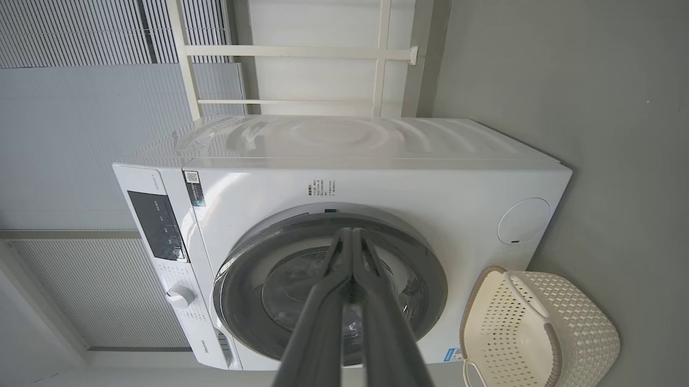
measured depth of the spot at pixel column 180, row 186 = 15.4 in
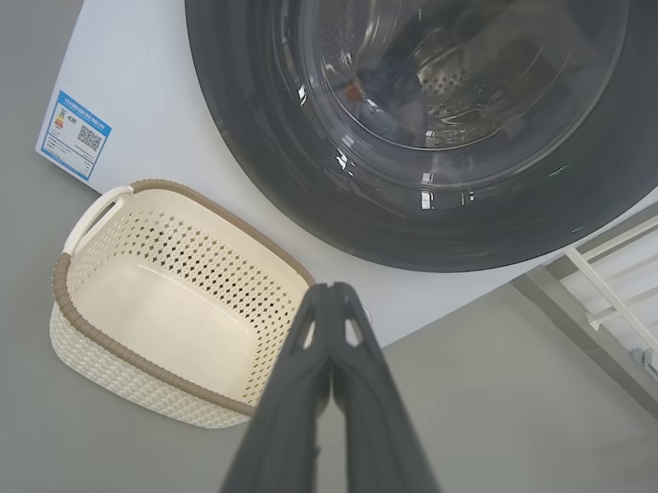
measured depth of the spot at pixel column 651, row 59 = 11.9 in
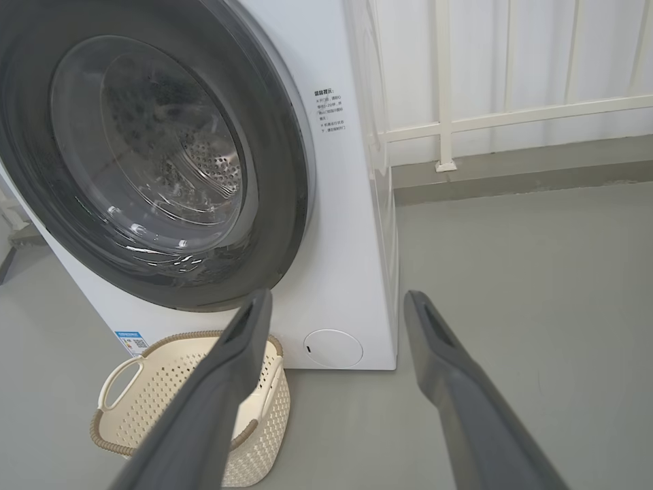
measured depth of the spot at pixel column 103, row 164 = 20.4 in
